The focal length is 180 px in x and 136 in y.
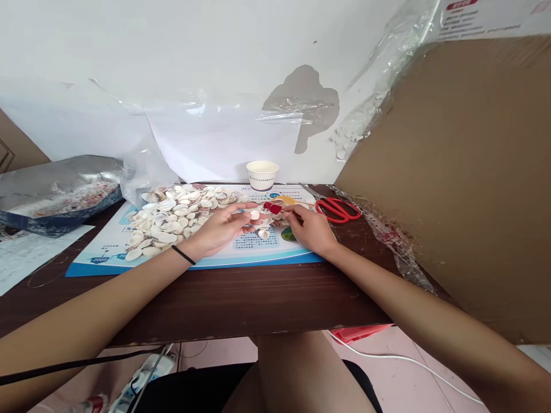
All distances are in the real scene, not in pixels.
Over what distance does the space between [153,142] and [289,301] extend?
44.7 cm

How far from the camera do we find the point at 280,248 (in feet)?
1.037

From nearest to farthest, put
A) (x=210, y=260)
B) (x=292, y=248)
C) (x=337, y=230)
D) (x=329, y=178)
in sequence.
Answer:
(x=210, y=260)
(x=292, y=248)
(x=337, y=230)
(x=329, y=178)

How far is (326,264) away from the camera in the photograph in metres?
0.306

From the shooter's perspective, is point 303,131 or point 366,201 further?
point 366,201

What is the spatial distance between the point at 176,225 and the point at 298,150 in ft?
1.082

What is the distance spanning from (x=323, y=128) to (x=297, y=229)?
28.2cm

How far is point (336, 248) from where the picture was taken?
27.9cm

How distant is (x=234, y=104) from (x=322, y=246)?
0.363 meters

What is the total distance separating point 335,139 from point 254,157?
7.35 inches

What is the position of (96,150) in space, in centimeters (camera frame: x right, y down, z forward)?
(-37.6, -15.6, 38.2)

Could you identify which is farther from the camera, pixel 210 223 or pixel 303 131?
pixel 303 131

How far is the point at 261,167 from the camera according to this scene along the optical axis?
1.339ft

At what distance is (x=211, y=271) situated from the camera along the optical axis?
0.274 metres

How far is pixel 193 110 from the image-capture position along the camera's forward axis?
0.332 meters

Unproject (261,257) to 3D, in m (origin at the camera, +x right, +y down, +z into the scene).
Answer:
(-0.023, 0.111, 0.296)

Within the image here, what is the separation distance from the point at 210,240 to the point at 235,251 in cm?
6.4

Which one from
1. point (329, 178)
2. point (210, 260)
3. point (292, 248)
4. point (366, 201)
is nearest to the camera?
point (210, 260)

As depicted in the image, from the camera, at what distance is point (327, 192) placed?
18.84 inches

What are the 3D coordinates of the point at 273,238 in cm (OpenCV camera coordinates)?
(-0.3, 7.9, 33.9)

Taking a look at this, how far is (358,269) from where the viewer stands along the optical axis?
0.841ft

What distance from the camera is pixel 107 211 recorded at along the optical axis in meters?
0.366
